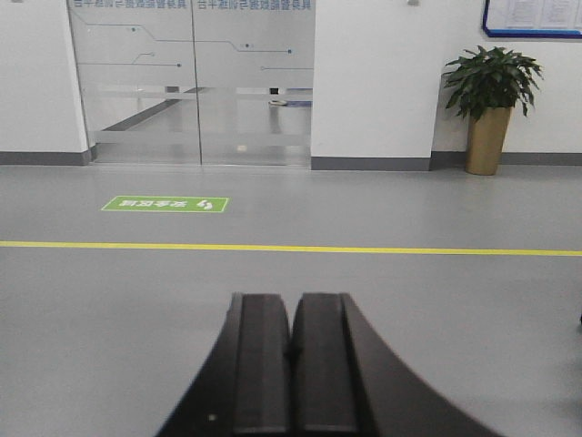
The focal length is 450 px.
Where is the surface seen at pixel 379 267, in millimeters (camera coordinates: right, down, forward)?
(413, 293, 2119)

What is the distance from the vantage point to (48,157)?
12.075 ft

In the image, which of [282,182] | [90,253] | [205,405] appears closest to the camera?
[205,405]

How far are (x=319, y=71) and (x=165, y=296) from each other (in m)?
2.220

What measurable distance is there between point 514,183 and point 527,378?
221.5cm

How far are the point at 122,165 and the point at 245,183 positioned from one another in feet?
3.805

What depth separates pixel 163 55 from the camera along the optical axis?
3480 mm

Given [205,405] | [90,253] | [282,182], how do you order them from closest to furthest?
[205,405], [90,253], [282,182]

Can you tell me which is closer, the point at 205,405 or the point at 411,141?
the point at 205,405

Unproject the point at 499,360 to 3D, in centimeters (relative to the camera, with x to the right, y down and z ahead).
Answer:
(69.5, 51.9, 152.0)

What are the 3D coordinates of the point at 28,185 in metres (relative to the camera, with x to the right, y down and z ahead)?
(-1.886, -0.143, 3.239)

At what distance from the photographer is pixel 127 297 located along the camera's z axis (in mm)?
1853

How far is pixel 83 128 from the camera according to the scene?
366.2 centimetres

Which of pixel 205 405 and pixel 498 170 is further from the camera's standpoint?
pixel 498 170

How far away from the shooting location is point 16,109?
140.07 inches

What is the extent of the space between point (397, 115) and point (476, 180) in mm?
778

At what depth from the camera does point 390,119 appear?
3534mm

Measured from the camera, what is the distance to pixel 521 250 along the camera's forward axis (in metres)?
2.290

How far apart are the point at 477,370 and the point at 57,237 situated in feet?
6.912

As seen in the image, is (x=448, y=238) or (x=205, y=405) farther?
(x=448, y=238)

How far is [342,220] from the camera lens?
104.18 inches

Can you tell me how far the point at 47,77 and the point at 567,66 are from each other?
4059 millimetres

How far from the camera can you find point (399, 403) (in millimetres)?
83
